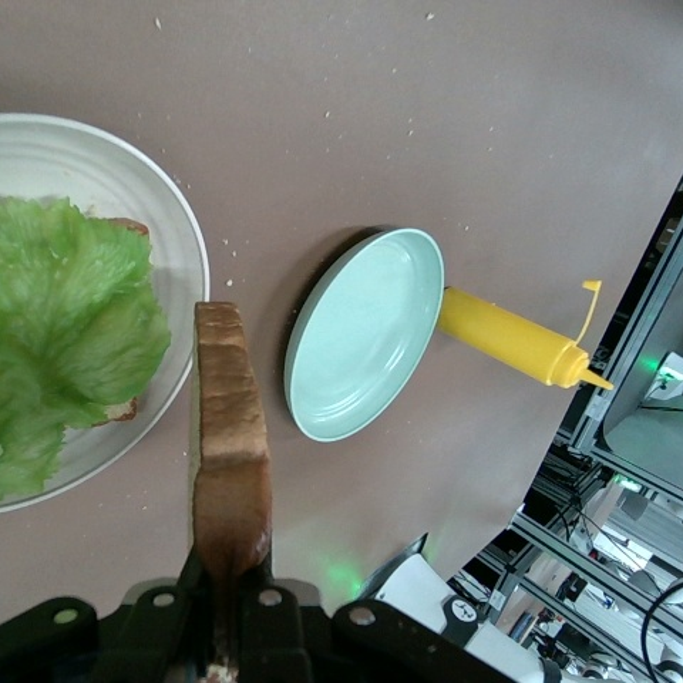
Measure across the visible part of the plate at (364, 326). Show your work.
Actual size: about 19.6 cm
Edge pixels: (304, 432), (419, 231)
Apparent size = sqrt((419 - 304)^2 + (432 - 231)^2) = 232 px
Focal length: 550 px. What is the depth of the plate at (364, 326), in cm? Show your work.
Depth = focal length * actual size / apparent size = 550 * 19.6 / 232 = 46.5 cm
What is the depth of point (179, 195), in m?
0.280
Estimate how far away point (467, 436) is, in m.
0.874
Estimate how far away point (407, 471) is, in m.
0.760
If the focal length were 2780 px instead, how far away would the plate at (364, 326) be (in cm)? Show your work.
Depth = focal length * actual size / apparent size = 2780 * 19.6 / 232 = 234.9 cm
